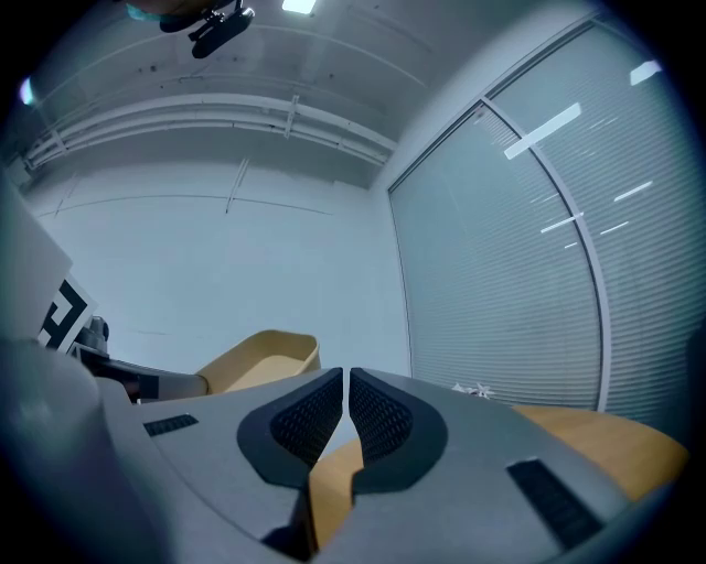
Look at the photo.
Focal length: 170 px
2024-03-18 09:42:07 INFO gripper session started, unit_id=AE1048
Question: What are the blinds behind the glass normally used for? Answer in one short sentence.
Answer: They are used to block light and give privacy.

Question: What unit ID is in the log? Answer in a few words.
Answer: AE1048

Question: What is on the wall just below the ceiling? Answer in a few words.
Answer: Long white pipes.

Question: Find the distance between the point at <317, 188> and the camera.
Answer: Roughly 138 centimetres

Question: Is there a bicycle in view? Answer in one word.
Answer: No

